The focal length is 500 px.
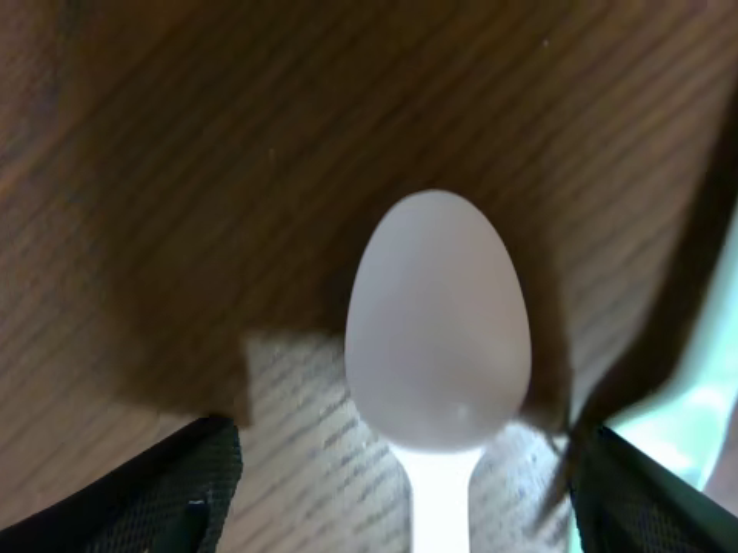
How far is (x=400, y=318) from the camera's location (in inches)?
3.58

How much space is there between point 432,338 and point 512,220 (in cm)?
2.6

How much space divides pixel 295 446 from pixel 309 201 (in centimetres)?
5.1

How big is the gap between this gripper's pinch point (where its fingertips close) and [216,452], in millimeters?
35

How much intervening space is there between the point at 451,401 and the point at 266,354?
37 mm

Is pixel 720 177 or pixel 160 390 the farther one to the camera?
pixel 160 390

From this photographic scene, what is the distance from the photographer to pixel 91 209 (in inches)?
3.74

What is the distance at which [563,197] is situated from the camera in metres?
0.087

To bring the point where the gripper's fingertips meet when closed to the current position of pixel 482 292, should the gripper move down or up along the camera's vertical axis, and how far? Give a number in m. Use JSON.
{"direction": "up", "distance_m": 0.032}

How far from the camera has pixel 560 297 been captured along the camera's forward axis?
9.2cm

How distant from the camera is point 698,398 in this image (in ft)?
0.291

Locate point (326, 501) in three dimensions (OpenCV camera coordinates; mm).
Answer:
(-9, 49, 109)

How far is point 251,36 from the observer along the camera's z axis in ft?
0.276

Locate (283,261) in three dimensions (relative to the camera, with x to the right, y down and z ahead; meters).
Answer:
(-0.016, -0.003, 0.095)

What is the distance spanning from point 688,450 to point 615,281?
0.037m

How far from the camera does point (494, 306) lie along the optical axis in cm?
8.9

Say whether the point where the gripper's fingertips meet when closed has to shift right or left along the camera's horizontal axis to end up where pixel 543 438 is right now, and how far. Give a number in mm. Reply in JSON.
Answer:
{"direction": "right", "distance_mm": 30}

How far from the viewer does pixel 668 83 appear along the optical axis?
80 millimetres

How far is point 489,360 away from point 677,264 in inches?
1.54

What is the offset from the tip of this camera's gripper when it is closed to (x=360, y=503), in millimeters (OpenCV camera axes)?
(-8, 15, 13)

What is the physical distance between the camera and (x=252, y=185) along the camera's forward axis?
91 millimetres

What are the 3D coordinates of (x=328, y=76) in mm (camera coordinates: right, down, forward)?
(-7, -34, 85)

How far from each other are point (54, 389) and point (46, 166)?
0.046m

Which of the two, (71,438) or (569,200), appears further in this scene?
(71,438)
